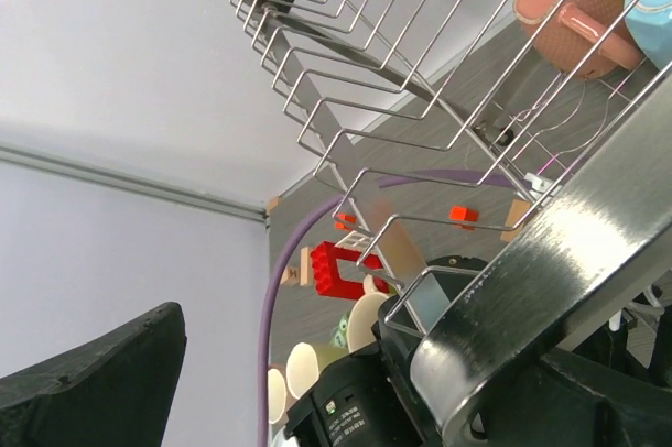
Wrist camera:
Direction check: does moving the light blue cup near [670, 22] to the pink mug near [534, 6] mean going left or right in the image? Left
Does a 100mm forward stroke of the gripper leave the fingertips short of the light blue cup near [670, 22]? True or false? True
